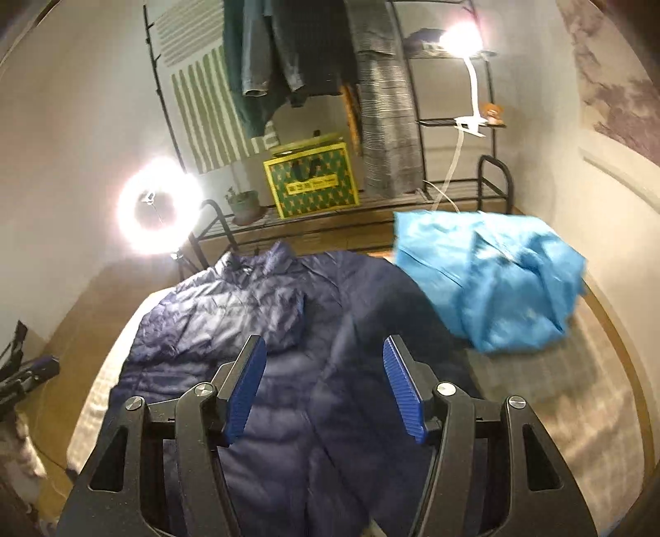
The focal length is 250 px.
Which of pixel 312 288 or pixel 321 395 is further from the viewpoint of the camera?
pixel 312 288

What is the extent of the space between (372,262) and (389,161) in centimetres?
46.9

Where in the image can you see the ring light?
(159, 206)

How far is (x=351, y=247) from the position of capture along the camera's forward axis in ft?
3.891

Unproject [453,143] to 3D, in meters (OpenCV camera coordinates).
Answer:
(0.724, -0.736, 1.151)

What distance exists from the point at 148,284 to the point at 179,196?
1.162 metres

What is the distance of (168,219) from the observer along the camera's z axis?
2.226ft

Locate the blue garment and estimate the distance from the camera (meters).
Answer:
(490, 281), 0.293 meters

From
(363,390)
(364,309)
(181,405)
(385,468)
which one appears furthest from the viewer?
(364,309)

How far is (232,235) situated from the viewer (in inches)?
57.79

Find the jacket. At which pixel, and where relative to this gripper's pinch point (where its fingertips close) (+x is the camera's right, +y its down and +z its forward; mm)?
[330, 298], offset (10, 5, 339)

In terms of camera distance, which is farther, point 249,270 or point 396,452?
point 249,270

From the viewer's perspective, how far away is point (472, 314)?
29.0cm

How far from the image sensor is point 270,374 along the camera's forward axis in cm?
35.9

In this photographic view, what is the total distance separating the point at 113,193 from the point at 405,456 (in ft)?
8.217

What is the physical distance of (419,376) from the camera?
0.080 meters

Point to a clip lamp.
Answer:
(460, 39)

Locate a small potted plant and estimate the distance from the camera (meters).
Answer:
(245, 204), 1.116 meters

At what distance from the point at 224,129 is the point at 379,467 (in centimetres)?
118.2

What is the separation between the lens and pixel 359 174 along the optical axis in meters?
0.955

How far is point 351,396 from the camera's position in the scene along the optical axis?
0.282m

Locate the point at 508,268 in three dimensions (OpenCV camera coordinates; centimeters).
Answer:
(26.9, -1.1, 29.9)

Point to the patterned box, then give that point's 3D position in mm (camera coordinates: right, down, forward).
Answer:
(312, 179), at (-47, -374, 941)
